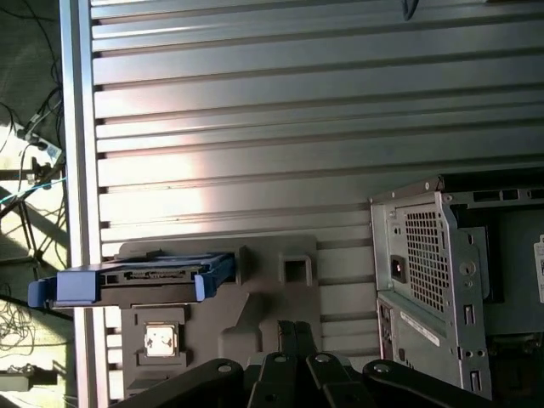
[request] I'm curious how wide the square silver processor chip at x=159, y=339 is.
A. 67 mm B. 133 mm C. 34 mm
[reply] C. 34 mm
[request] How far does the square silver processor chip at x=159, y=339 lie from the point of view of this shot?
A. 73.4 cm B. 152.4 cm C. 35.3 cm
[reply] C. 35.3 cm
